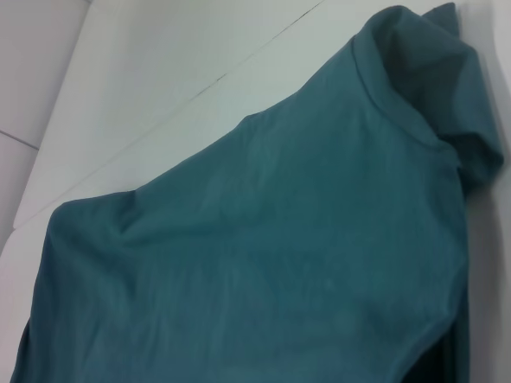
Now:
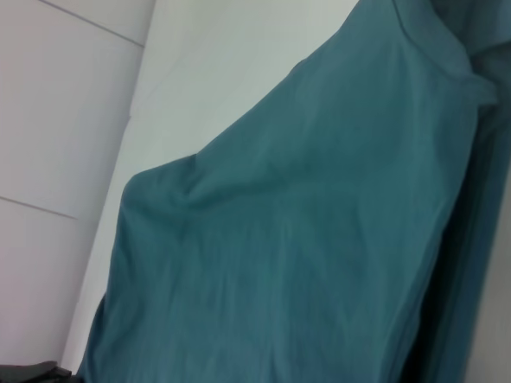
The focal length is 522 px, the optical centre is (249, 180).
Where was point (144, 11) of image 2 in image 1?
[42, 111]
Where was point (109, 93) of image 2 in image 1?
out of view
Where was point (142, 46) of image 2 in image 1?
[35, 148]
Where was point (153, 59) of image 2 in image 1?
[46, 170]
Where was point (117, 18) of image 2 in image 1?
[9, 117]
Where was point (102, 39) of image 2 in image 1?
out of view
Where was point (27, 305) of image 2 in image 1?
out of view
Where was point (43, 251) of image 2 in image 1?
out of view
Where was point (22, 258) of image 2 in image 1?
out of view
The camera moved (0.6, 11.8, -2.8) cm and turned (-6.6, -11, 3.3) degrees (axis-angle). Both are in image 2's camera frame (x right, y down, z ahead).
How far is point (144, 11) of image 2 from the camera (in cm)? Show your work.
In image 1: (42, 111)
Lens distortion: small
With the camera's turn undone = (42, 111) rotated by (6.6, 11, -3.3) degrees = (143, 63)
Disparity in y = 63 - 11 = 52 px
Pixels from centre = 63 - 180 = -117 px
Depth = (focal length * move down - pixels from centre * move ahead) / disparity = (522 * 11.8 - (-117) * (-2.8)) / 52 = (6159.6 - 327.6) / 52 = 5832 / 52 = 112.2 cm
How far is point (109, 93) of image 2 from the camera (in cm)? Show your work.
In image 1: out of view, so can't triangulate
Depth ≈ 107.0 cm
